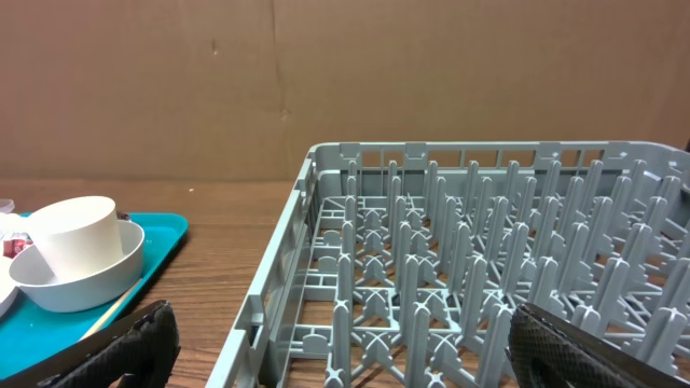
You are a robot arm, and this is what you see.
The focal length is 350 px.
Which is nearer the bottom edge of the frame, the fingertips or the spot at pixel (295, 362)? The spot at pixel (295, 362)
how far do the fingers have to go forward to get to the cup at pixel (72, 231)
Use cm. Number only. 20.8
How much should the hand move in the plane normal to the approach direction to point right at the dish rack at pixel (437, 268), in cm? 10.6 to the right; 17.1 down
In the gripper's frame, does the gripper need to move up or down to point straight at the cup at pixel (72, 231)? down
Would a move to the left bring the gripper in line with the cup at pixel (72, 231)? Yes
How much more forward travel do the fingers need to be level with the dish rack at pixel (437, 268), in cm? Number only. 25.2
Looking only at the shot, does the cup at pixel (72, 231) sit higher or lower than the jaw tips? Higher
